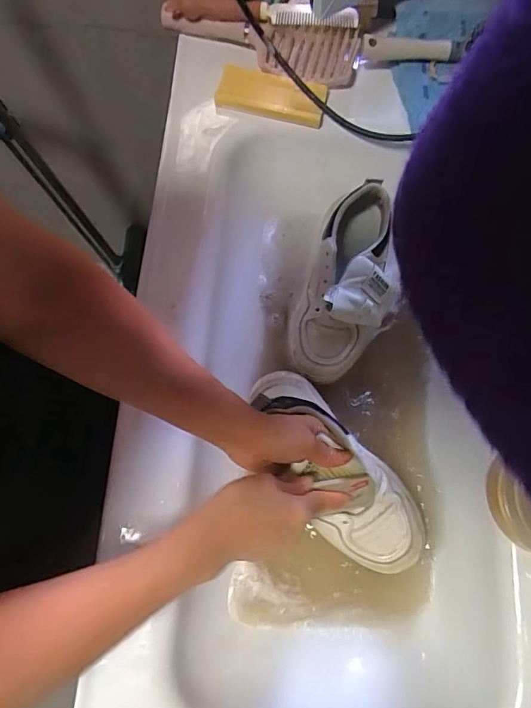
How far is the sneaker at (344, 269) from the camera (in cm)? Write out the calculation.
Opposite edges: (382, 180), (305, 376)
Actual span across the view ≈ 26.1 cm
Apparent span = √((382 - 305)² + (376 - 180)²) = 211 px
Focal length ≈ 450 px
Depth = focal length · actual span / apparent span = 450 · 26.1 / 211 = 55.7 cm
